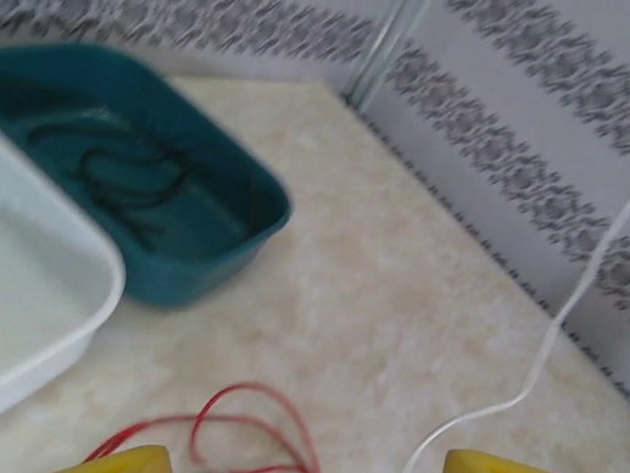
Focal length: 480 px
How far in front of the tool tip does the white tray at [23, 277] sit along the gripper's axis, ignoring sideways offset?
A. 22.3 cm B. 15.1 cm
A. 22.3 cm
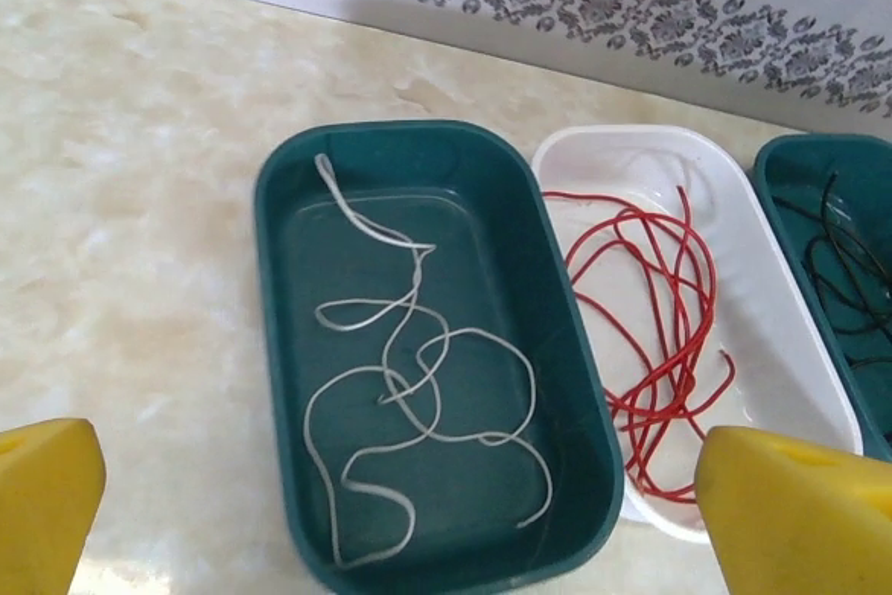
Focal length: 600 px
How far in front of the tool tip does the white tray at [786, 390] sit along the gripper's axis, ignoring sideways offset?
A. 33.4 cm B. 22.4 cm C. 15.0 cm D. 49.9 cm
B. 22.4 cm
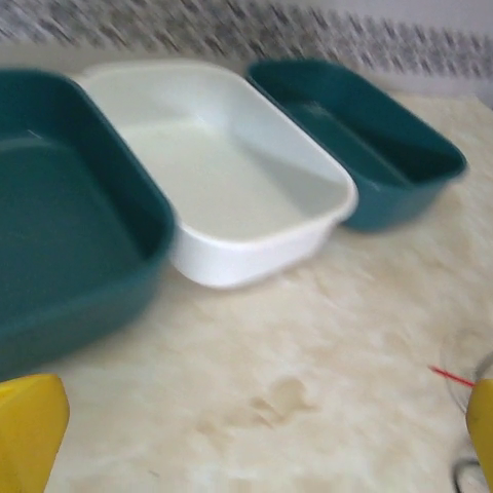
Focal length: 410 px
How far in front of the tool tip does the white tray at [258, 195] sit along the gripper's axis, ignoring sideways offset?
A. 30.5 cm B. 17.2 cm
A. 30.5 cm
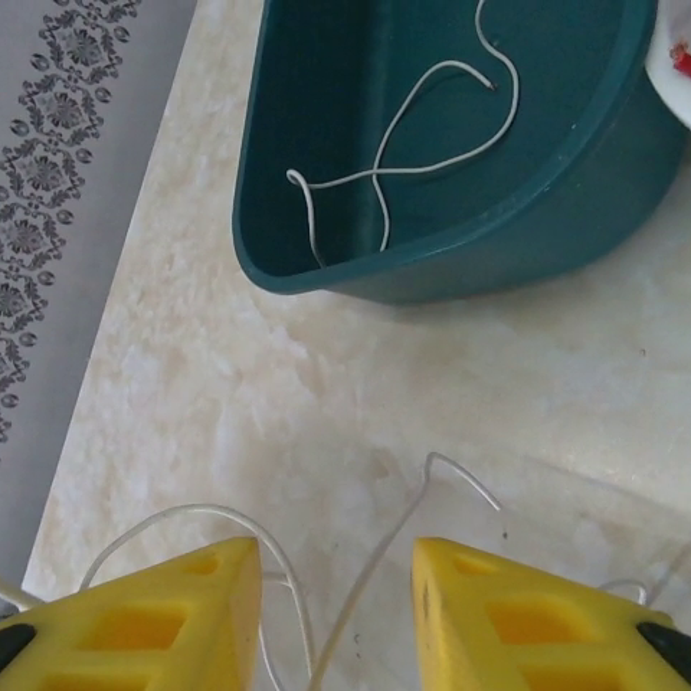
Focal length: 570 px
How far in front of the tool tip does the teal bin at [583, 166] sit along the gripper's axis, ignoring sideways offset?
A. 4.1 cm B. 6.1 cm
B. 6.1 cm
